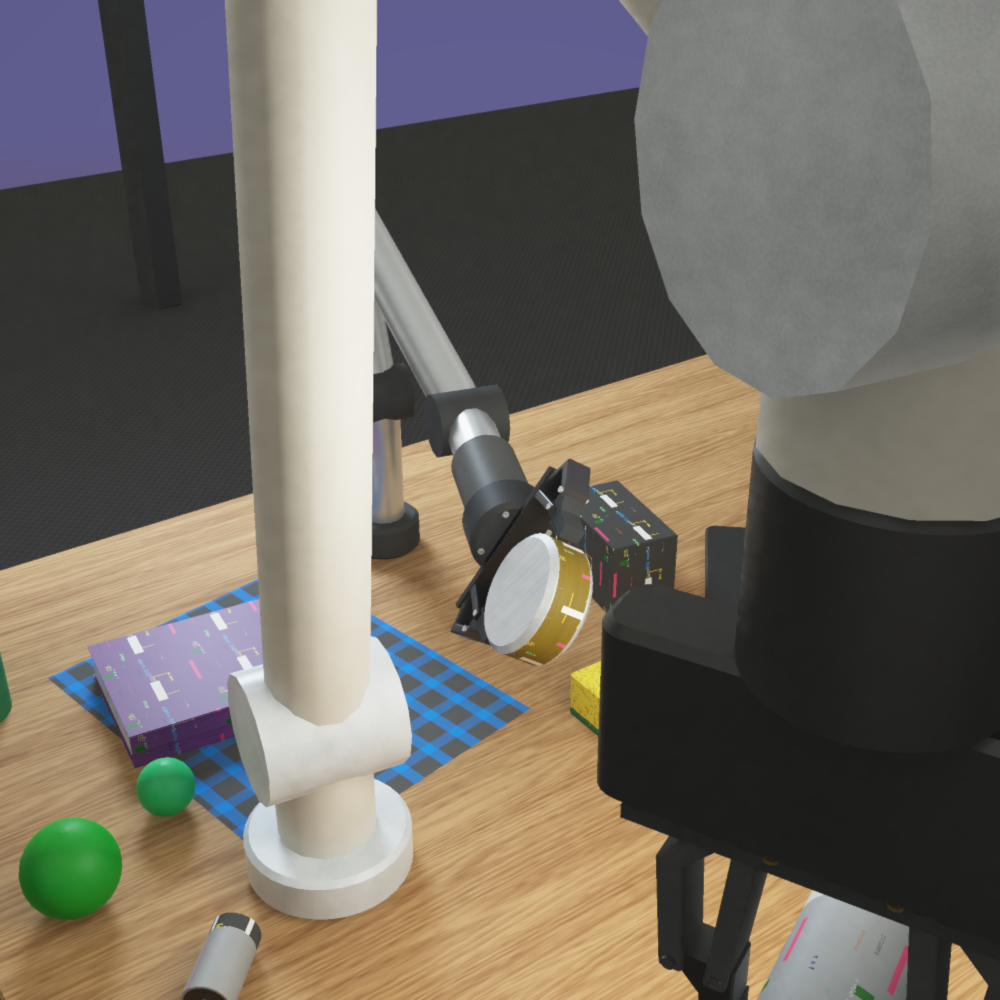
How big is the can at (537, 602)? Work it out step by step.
Actual size ≈ 8.2 cm
Edges: (515, 658), (562, 542)
Apparent size = √((562 − 515)² + (658 − 542)²) = 125 px
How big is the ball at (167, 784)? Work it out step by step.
Actual size ≈ 4.2 cm
Edges: (144, 808), (186, 766)
Apparent size = √((186 − 144)² + (808 − 766)²) = 59 px
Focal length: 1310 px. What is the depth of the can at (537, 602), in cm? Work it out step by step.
Depth = focal length × actual size / apparent size = 1310 × 8.2 / 125 = 85.9 cm
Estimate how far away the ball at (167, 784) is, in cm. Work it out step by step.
Depth = focal length × actual size / apparent size = 1310 × 4.2 / 59 = 93.3 cm
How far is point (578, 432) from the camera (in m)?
1.55
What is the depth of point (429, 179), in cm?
526.4
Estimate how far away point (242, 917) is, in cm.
84.9
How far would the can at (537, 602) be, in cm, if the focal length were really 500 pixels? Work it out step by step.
Depth = focal length × actual size / apparent size = 500 × 8.2 / 125 = 32.8 cm
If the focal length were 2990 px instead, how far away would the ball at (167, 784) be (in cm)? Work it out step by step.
Depth = focal length × actual size / apparent size = 2990 × 4.2 / 59 = 212.8 cm
